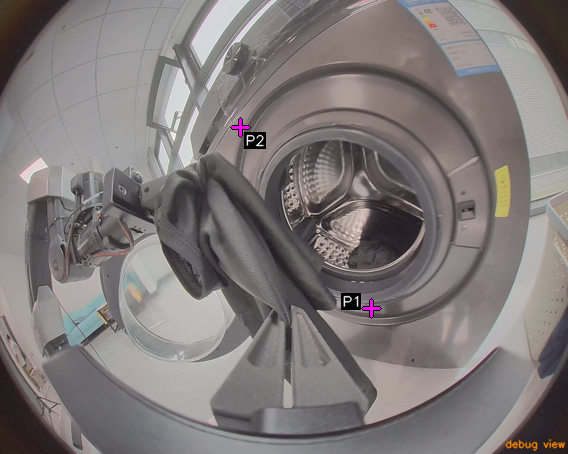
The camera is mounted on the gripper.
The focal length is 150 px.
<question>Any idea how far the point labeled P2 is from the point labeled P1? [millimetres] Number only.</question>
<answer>418</answer>
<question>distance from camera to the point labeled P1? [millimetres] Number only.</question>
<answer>257</answer>
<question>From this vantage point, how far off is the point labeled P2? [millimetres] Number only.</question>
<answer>238</answer>
